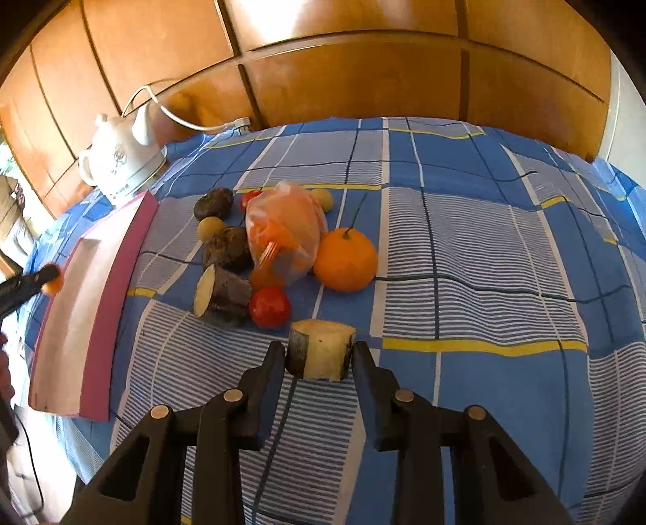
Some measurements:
> Which sits further from the lens, point (x=383, y=248) or the stem at (x=345, y=234)?
point (x=383, y=248)
> Which sits further from the lens, point (x=140, y=333) or point (x=512, y=324)?
point (x=140, y=333)
> Which sits further from the lens, point (x=254, y=308) or point (x=328, y=141)?
point (x=328, y=141)
> Which sits further from the lens, point (x=397, y=135) or point (x=315, y=231)?
point (x=397, y=135)
> Guess how far the red tomato at (x=269, y=307) is from the lens.
14 centimeters
> dist point (x=315, y=231) to point (x=383, y=248)?
6 centimeters
